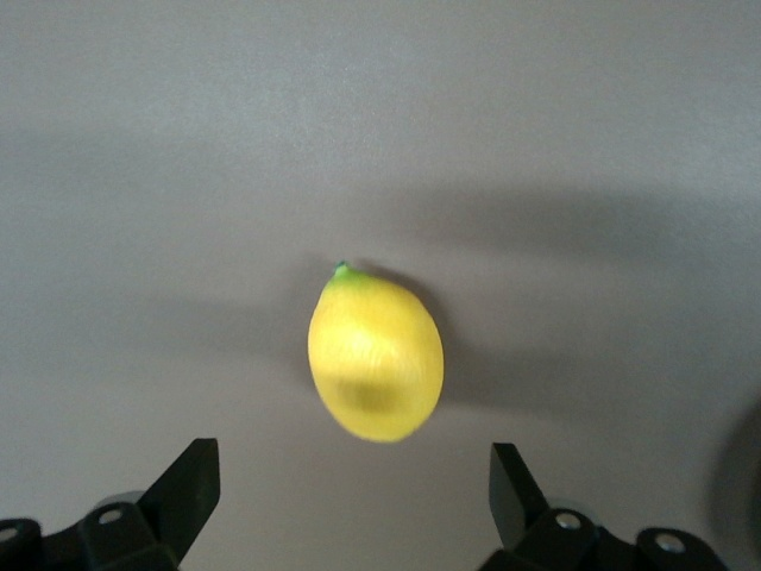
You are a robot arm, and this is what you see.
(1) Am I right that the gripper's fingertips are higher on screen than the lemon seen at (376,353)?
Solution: Nope.
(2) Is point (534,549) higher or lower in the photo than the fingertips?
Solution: Lower.
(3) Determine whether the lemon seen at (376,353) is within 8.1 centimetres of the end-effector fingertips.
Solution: Yep.
